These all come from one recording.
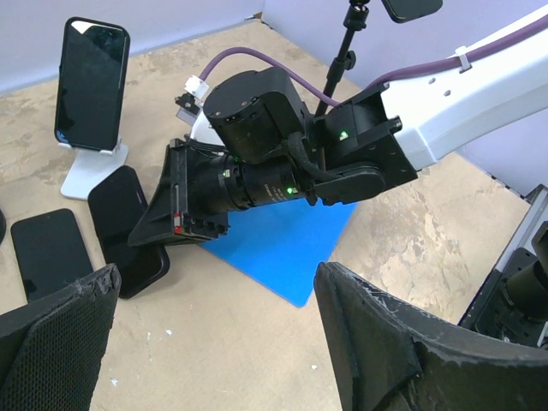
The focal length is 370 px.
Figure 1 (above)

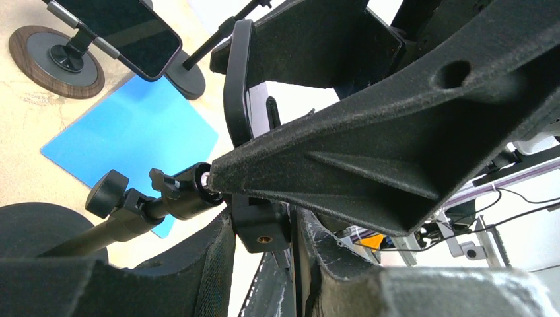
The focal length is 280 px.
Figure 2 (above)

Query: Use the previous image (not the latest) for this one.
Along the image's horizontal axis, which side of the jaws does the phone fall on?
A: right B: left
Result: B: left
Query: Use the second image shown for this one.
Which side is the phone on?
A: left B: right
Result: A: left
